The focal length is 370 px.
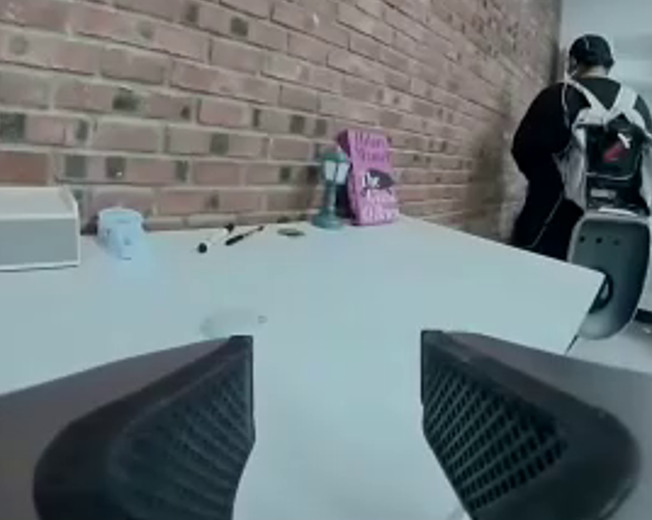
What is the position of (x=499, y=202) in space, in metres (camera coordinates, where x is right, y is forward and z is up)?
(0.977, 1.923, 0.290)

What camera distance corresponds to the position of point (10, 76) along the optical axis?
39.3 centimetres

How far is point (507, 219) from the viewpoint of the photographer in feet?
6.937

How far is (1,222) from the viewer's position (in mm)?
360

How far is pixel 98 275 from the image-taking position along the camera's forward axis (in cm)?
44.3

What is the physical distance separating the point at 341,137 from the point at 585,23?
8.574ft

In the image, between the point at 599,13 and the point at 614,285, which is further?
the point at 599,13

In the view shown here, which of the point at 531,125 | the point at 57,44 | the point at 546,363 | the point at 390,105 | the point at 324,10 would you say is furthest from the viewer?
the point at 531,125

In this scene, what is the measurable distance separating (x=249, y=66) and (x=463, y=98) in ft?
3.243

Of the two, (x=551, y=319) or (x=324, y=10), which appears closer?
(x=551, y=319)

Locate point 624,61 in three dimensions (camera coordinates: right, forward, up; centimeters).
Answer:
(205.7, 180.6, 123.2)

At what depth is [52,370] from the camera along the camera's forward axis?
10.82 inches

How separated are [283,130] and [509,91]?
1483mm

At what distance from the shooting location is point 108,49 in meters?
0.471

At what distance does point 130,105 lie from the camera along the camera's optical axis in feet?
1.748

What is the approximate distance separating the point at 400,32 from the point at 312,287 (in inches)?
32.78

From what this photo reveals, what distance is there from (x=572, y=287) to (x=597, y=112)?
3.257ft

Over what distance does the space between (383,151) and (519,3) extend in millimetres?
1442

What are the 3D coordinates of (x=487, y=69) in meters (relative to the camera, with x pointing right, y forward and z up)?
(0.728, 1.382, 0.820)

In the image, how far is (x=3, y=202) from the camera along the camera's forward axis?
39.2 centimetres

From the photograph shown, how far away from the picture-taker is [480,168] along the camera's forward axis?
158.7cm

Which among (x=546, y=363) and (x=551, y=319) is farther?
(x=551, y=319)

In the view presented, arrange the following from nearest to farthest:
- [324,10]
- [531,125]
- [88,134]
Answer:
[88,134]
[324,10]
[531,125]
